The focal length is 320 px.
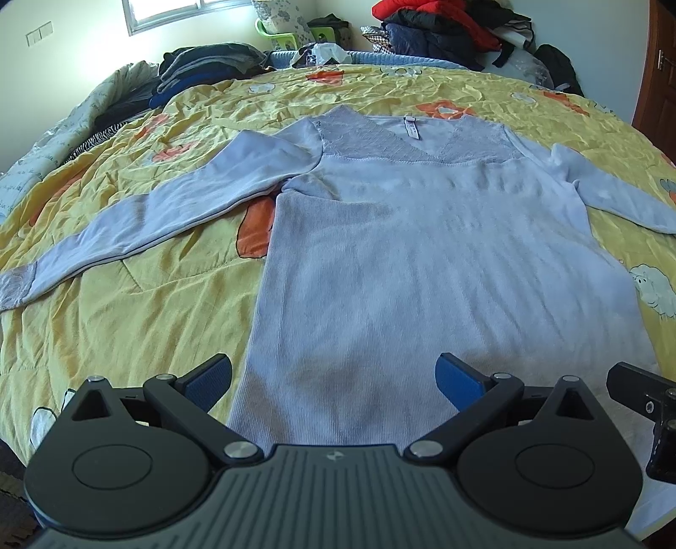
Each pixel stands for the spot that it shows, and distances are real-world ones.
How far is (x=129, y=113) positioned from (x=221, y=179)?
2.517ft

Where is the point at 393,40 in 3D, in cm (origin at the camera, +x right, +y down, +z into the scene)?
(29.9, -120.0, 122.7)

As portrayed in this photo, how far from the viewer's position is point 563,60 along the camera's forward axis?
117.0cm

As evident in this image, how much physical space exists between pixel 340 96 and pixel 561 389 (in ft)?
1.83

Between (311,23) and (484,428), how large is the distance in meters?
2.85

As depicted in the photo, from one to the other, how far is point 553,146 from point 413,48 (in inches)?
51.93

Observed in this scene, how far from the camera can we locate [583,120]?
1.481 ft

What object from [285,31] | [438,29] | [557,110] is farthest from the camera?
[285,31]

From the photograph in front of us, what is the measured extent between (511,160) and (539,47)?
1967 mm

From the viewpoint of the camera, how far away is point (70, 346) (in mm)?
191

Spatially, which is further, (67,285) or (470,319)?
(67,285)

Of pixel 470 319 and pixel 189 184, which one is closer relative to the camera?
pixel 470 319

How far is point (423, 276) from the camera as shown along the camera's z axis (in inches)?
8.18

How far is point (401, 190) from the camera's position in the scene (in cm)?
27.6

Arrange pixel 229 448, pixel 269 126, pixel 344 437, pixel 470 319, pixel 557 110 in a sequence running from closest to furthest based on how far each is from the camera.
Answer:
pixel 229 448
pixel 344 437
pixel 470 319
pixel 269 126
pixel 557 110

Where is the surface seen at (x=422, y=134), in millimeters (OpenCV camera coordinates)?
(110, -181, 352)

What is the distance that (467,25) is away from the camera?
1102mm

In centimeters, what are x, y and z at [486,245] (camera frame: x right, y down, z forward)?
(11.6, -2.7, 22.1)

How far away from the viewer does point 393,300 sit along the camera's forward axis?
7.80 inches

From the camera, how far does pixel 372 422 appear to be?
0.15 metres

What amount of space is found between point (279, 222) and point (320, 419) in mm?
156

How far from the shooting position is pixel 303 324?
19.4 cm

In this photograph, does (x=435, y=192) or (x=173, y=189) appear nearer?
(x=435, y=192)
